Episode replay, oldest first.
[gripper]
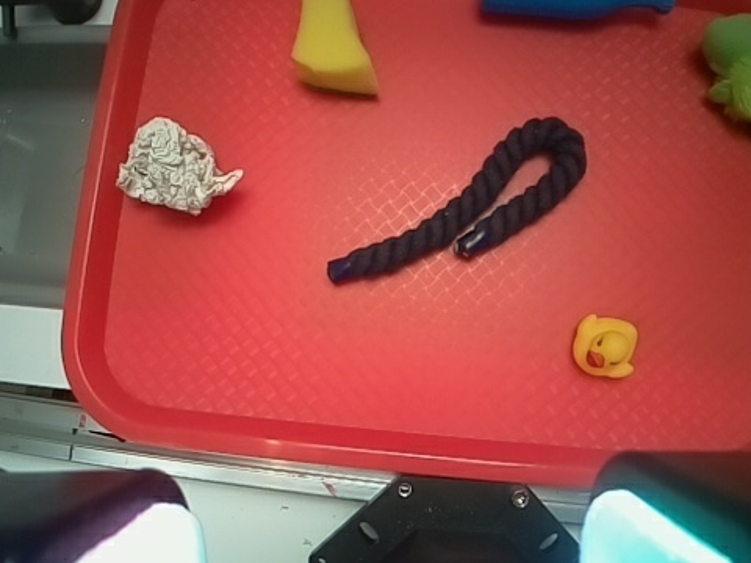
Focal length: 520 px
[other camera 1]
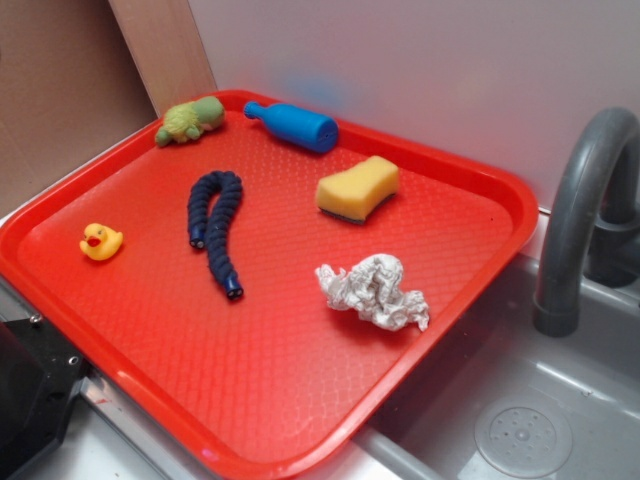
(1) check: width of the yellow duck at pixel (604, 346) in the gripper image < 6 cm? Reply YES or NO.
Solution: YES.
